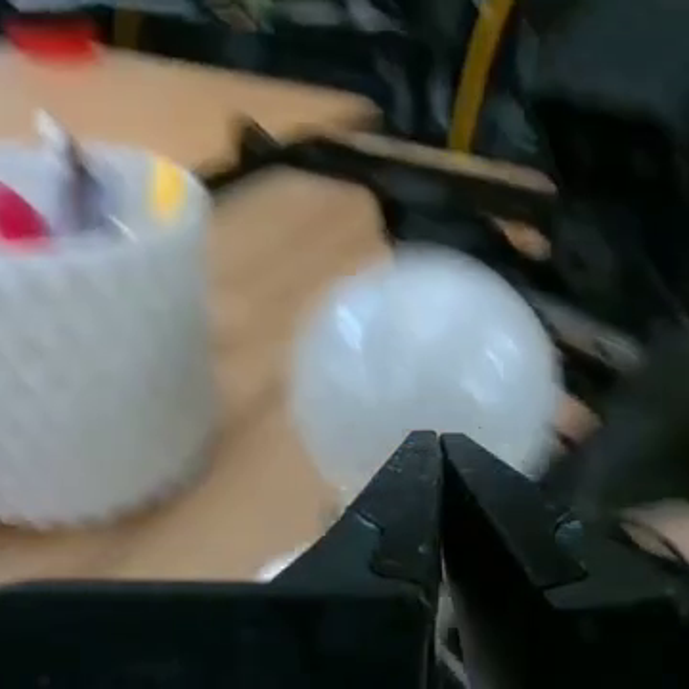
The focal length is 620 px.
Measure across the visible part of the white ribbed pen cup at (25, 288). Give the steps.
Real size ≈ 15.2 cm
Endpoints: (22, 147), (32, 525)
Size in the image = √((32 − 22)² + (525 − 147)²) = 378 px
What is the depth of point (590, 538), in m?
0.067
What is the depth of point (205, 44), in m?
2.212
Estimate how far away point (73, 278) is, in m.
0.192
